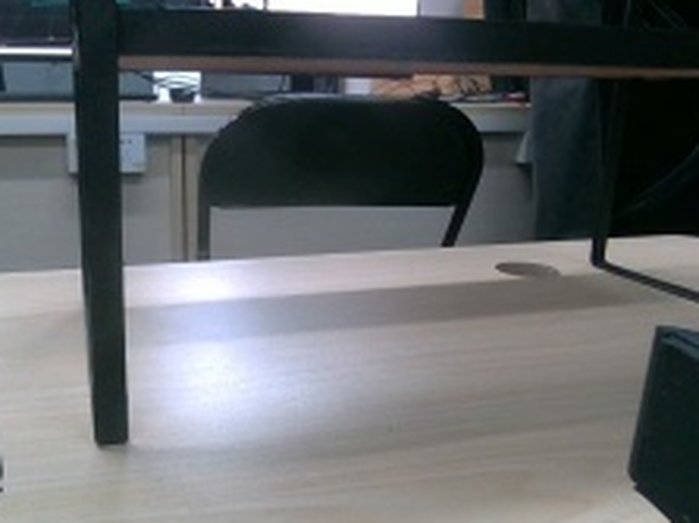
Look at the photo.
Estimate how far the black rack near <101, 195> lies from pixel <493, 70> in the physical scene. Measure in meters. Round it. 0.21 metres
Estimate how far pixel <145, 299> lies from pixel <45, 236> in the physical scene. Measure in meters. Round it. 1.12 metres
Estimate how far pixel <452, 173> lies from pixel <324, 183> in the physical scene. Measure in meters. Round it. 0.23 metres
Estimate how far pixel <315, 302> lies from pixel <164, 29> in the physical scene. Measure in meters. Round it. 0.29 metres
